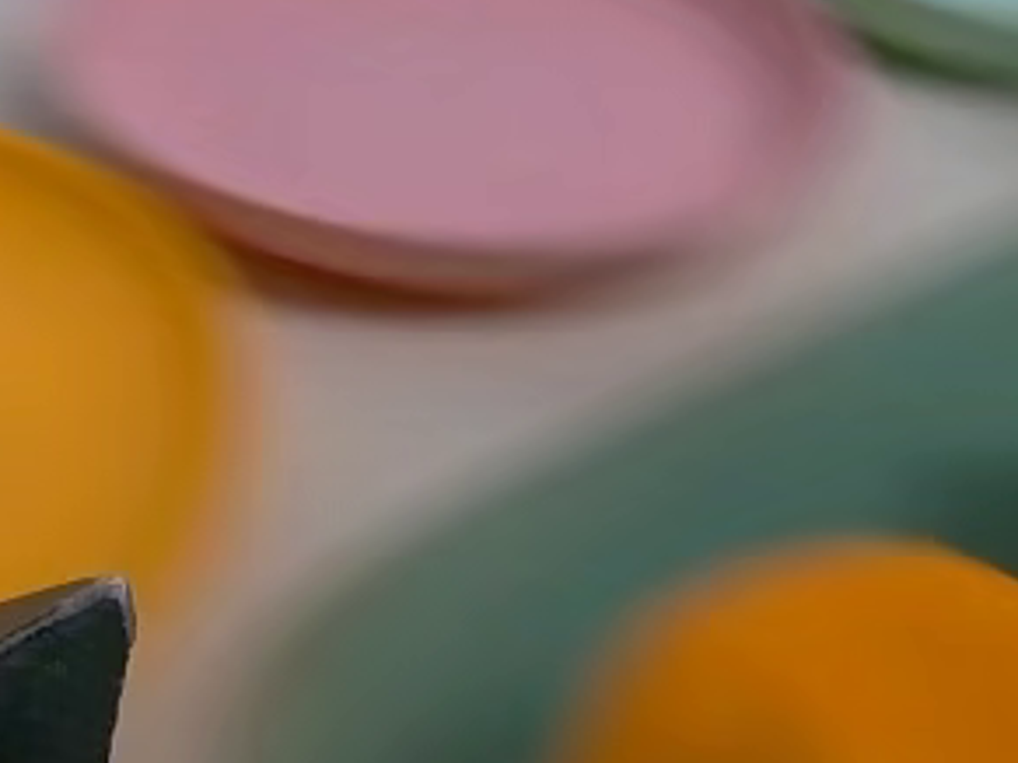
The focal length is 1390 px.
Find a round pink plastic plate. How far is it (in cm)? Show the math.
Position in the image: (421, 78)
Endpoints: (49, 24), (832, 136)
Span in the image = √((832 − 49)² + (136 − 24)²) = 791 px
True span ≈ 18.4 cm
Depth = focal length × true span / span in the image = 1390 × 18.4 / 791 = 32.3 cm
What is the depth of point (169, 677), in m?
0.209
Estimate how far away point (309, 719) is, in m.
0.204
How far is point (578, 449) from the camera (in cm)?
25.1
